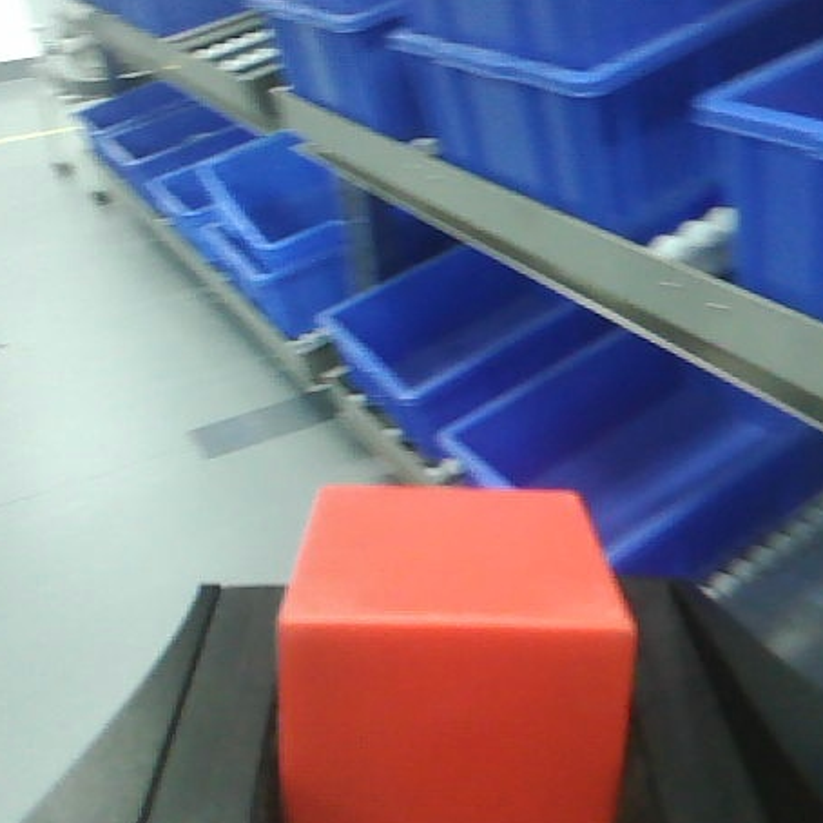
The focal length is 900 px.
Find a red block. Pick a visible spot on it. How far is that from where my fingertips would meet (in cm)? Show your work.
Where the fingertips would meet: pixel (445, 623), depth ≈ 12.0 cm
Red block: pixel (455, 629), depth ≈ 8.1 cm
Ahead = object depth − fingertip depth = 8.1 − 12.0 = -3.9 cm
Right of the fingertips ≈ 0.1 cm
Down from the fingertips ≈ -0.9 cm
Straight-line distance = √(ahead² + right² + down²) = √((-3.9)² + 0.1² + (-0.9)²) = 4.0 cm
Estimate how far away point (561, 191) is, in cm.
90.1
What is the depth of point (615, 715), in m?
0.083
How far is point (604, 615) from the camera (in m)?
0.083
